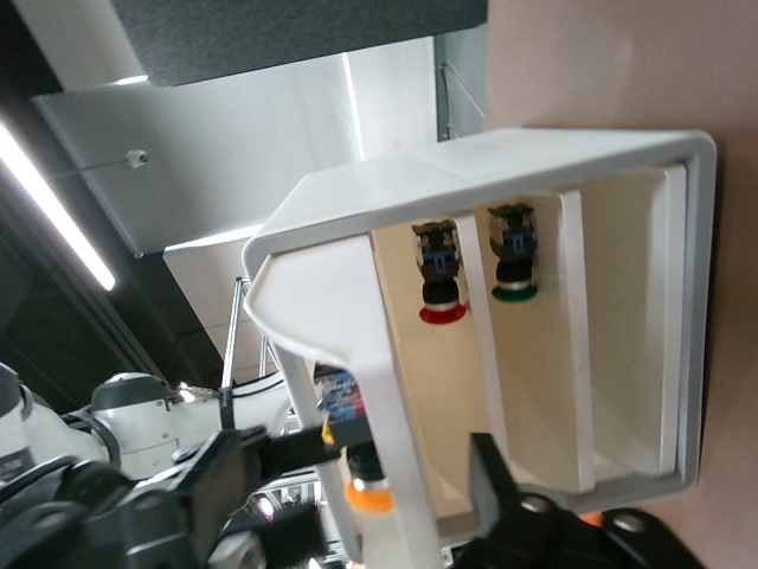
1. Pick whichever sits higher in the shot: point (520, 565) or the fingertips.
In the shot, the fingertips appear higher than point (520, 565).
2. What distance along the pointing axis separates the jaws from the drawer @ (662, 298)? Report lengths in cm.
Roughly 16.6 centimetres ahead of the tips.
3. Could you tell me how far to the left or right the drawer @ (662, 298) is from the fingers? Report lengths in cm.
Best guess: 21.0 centimetres right.
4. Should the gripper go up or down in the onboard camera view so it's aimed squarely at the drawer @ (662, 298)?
Up.
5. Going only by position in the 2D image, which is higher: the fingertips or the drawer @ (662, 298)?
The drawer @ (662, 298) is higher in the 2D image.
